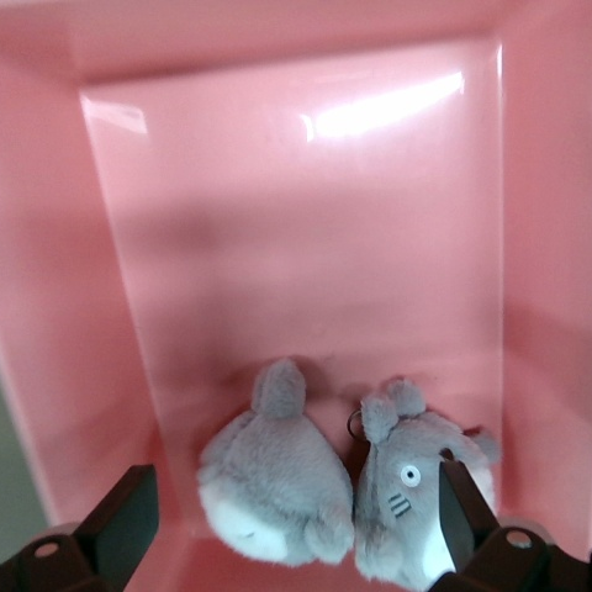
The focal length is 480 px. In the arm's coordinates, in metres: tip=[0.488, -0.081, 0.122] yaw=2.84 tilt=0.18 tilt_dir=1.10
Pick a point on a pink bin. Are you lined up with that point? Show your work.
Pink bin: at (302, 234)
Going straight down, the gripper lands at: (315, 338)
Error right in the picture ~ -0.005 m
Error up in the picture ~ 0.061 m
Picture right, in the arm's axes = (cos(yaw), sin(yaw)) = (cos(2.84), sin(2.84)) = (-0.955, 0.297)
Picture up, in the arm's axes = (-sin(yaw), cos(yaw)) = (-0.297, -0.955)
Move = error right * picture right + error up * picture up = -0.005 * (-0.955, 0.297) + 0.061 * (-0.297, -0.955) = (-0.013, -0.060) m
Goal = tip + move = (0.488, -0.081) + (-0.013, -0.060) = (0.475, -0.141) m
Distance to move = sqrt((-0.013)**2 + (-0.060)**2) = 0.061 m
Lined up (within 0.02 m)? 0.061 >= 0.02, so no
